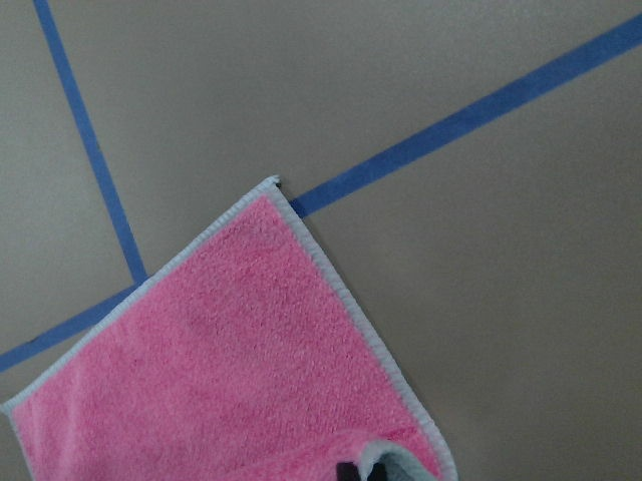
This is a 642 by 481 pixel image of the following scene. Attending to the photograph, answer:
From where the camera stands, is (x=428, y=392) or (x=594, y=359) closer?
(x=594, y=359)

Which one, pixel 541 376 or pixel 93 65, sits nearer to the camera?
pixel 541 376

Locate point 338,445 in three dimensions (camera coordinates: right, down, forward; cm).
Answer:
(0.8, 9.4, 21.0)

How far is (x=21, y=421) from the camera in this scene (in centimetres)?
29.3

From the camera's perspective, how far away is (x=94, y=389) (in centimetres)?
26.8

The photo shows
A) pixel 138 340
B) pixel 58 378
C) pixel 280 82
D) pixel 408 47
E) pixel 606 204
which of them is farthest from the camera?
pixel 58 378

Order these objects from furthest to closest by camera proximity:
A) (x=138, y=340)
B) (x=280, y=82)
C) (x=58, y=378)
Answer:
(x=58, y=378), (x=138, y=340), (x=280, y=82)

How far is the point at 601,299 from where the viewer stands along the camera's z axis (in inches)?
6.95

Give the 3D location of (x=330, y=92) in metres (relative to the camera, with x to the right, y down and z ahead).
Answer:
(0.004, -0.068, 0.214)

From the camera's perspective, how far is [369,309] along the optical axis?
8.24 inches

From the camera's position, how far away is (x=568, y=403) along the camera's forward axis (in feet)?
0.59

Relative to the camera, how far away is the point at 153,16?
24.9 centimetres

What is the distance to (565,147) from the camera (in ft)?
0.59

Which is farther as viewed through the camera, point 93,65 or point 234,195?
point 93,65

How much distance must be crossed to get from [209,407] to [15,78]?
0.24 metres

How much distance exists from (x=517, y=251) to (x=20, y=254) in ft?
0.94

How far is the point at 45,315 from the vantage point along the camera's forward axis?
0.930 feet

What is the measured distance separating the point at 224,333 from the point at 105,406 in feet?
0.31

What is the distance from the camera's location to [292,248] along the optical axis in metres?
0.22

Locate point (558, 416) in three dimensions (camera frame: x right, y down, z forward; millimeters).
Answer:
(94, 70, 183)

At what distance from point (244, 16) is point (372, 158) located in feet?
0.33

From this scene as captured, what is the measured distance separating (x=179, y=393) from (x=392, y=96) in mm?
185

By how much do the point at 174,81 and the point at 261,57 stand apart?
5.3 centimetres
